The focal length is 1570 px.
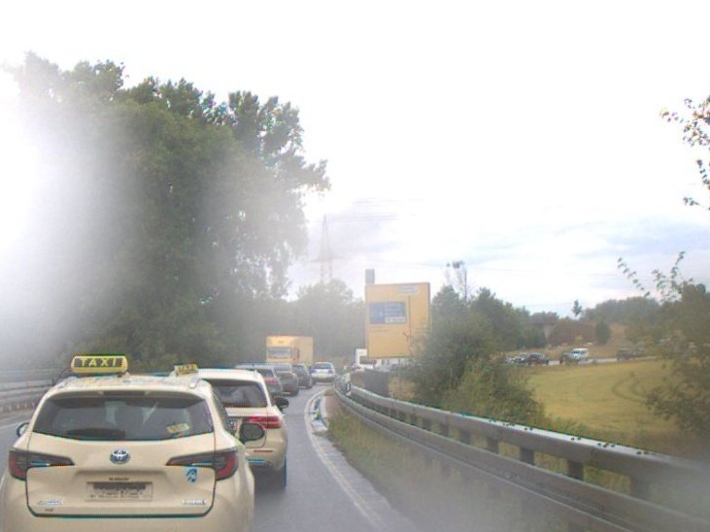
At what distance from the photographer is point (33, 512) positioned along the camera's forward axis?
9.95m

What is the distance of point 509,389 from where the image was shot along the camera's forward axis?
1536 inches

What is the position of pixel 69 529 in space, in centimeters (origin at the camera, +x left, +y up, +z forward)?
(183, -161, 989)

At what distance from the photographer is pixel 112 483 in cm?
1006

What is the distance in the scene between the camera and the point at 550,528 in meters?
13.7

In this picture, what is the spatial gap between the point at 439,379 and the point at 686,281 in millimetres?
24047

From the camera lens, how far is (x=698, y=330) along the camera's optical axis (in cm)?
1443

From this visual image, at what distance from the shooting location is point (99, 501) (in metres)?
9.94

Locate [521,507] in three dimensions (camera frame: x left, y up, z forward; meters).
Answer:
(-1.57, -2.18, 14.90)

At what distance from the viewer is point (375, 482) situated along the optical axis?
21110 millimetres

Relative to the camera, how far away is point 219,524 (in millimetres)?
10021

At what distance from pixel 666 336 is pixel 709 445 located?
1435 millimetres

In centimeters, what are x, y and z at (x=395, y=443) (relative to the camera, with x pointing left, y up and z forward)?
(-70, -287, 2669)

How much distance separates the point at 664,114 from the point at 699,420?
8.67 feet

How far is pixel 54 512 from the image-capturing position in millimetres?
9921
